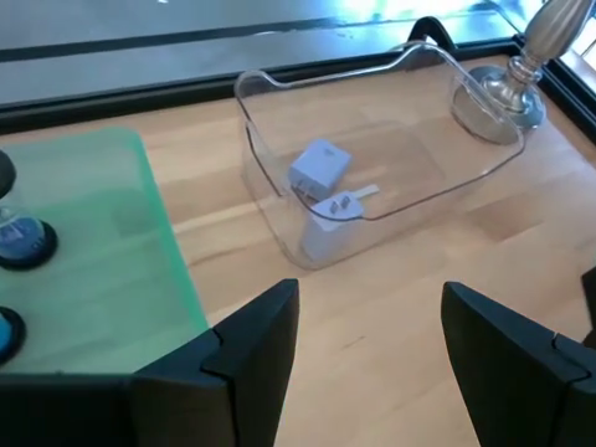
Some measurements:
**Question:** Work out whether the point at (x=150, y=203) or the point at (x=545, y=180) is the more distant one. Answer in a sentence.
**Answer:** The point at (x=545, y=180) is further.

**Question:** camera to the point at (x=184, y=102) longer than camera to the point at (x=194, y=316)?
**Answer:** yes

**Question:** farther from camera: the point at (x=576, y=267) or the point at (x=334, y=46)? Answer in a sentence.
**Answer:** The point at (x=334, y=46) is the farther one.

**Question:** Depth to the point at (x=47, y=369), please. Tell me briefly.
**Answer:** Close to 0.305 m.

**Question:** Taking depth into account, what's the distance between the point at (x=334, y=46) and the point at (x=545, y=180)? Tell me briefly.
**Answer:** About 1.727 m apart.

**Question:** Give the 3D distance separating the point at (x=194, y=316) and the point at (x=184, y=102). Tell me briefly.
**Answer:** Roughly 0.248 m.

